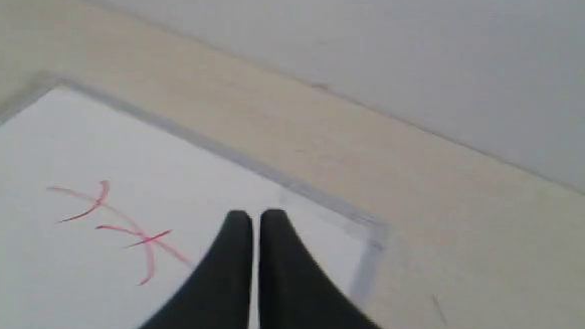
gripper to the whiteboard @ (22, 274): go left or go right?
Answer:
Left.
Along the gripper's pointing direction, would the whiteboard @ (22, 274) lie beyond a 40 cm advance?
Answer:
Nope.
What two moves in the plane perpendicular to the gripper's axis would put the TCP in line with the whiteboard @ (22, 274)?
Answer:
Left: 18.9 cm, down: 19.0 cm.
